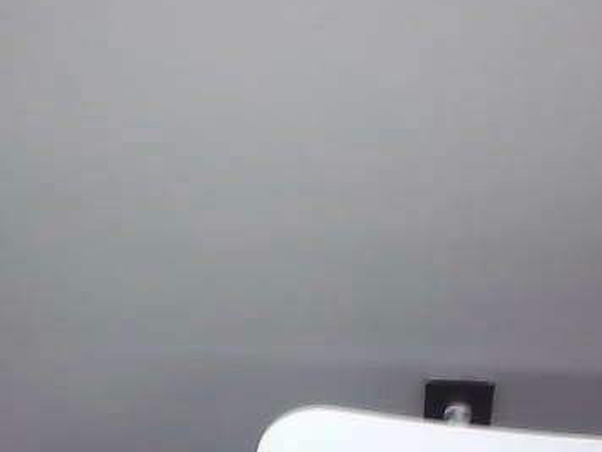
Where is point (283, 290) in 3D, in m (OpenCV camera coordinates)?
(-0.023, 0.081, 0.972)

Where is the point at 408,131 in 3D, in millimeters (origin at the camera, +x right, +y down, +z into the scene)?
(115, -102, 839)

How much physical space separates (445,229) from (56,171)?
0.46 m

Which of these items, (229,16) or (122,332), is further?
(122,332)

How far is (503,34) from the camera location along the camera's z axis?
77.4 cm

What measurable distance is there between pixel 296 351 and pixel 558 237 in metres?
0.36

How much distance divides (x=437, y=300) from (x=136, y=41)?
473 millimetres

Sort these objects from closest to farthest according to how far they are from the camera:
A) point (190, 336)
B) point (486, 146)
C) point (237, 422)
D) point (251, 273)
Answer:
1. point (486, 146)
2. point (251, 273)
3. point (190, 336)
4. point (237, 422)

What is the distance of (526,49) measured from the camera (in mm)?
781

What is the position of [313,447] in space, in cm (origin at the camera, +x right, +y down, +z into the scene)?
(0.9, 16.6, 58.3)

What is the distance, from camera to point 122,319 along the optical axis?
102.2cm

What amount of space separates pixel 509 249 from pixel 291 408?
0.39 meters

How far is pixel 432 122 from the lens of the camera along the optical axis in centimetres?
83.0

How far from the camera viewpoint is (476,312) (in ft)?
3.17

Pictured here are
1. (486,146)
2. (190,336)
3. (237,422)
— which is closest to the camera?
(486,146)

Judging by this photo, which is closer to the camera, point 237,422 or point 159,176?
point 159,176

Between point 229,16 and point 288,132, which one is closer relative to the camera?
point 229,16

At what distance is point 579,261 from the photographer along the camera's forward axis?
915 mm

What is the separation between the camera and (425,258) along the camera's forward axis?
0.93 m

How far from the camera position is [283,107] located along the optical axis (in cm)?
83.3

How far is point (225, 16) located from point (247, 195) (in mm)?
215

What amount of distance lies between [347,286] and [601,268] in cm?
28.8

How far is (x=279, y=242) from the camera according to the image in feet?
3.06
